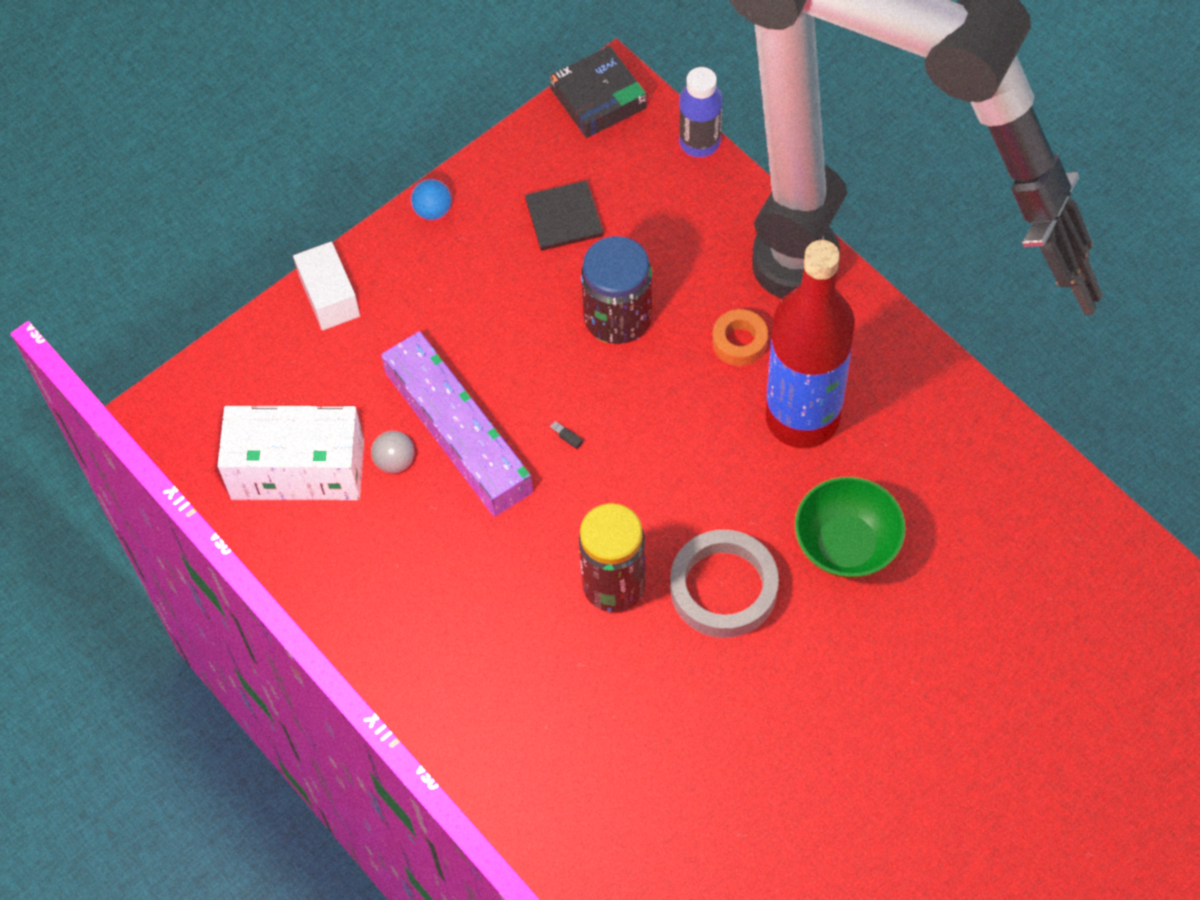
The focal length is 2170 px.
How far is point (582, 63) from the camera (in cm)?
236.8
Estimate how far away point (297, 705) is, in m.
2.09
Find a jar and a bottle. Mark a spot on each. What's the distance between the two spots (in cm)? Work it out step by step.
Jar: at (612, 557), depth ≈ 198.8 cm
Bottle: at (700, 114), depth ≈ 227.3 cm
Difference across the image ≈ 46.0 cm
Depth difference = 227.3 - 198.8 = 28.5 cm
Total distance = √(difference across the image² + depth difference²) = √(46.0² + 28.5²) = 54.1 cm
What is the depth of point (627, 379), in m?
2.22
